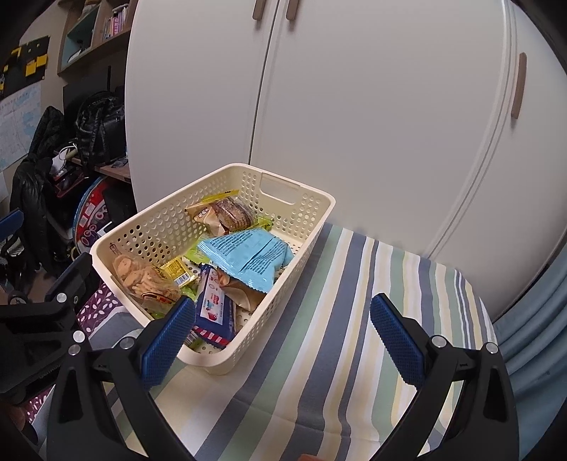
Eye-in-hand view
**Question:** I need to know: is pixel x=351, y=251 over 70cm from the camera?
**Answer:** no

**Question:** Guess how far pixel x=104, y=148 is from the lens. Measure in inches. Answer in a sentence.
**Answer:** From the viewpoint of this photo, pixel x=104, y=148 is 22.9in away.

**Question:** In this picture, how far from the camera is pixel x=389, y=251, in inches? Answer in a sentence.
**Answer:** The range from the camera to pixel x=389, y=251 is 16.0in.

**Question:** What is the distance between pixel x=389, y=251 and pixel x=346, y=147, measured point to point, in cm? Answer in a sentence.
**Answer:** The segment joining pixel x=389, y=251 and pixel x=346, y=147 has a length of 22.2cm.

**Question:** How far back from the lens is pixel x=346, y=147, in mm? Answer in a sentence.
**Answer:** From where the picture was taken, pixel x=346, y=147 is about 347mm away.

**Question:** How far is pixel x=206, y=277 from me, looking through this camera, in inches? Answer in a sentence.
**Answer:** From the lens, pixel x=206, y=277 is about 9.2in away.

